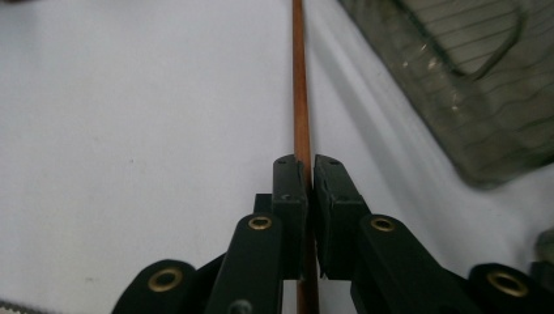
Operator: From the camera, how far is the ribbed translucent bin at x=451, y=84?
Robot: 10.7 cm.
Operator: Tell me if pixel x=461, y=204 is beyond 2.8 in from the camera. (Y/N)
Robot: Y.
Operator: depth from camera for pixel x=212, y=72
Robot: 14.4 cm.
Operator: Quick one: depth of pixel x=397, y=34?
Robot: 12.5 cm.
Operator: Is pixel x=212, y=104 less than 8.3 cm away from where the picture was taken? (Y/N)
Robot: N.
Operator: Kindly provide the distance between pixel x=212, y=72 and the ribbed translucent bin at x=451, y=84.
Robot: 10.7 cm.
